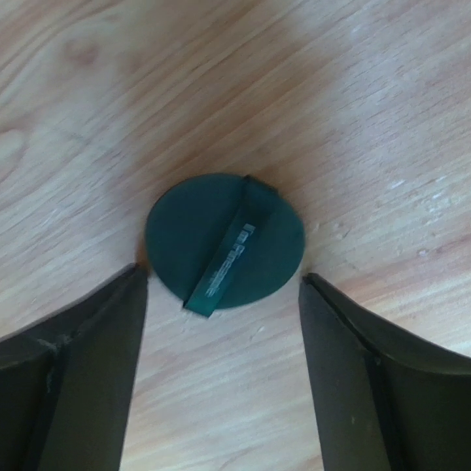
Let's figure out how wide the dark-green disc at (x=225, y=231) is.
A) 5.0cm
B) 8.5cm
A

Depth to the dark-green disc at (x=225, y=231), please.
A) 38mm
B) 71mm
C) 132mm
C

